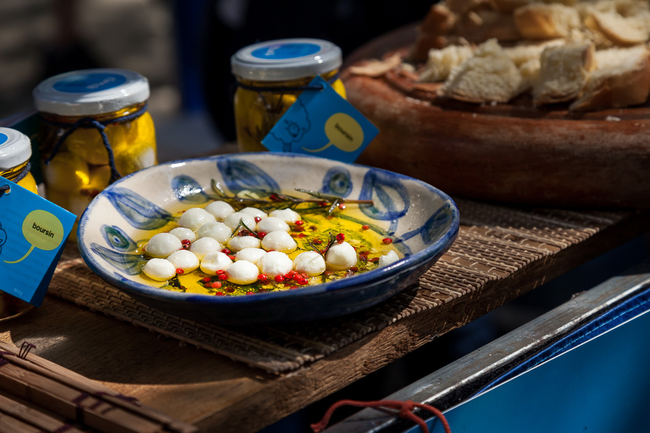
To fit around the blue paper tag near [322, 127], the fingers should spread 5.5 centimeters.
The longest measurement of the jar metal lid near [90, 92] is around 7.2 centimeters.
The width of the glass jar near [91, 132] is 8.5 centimeters.
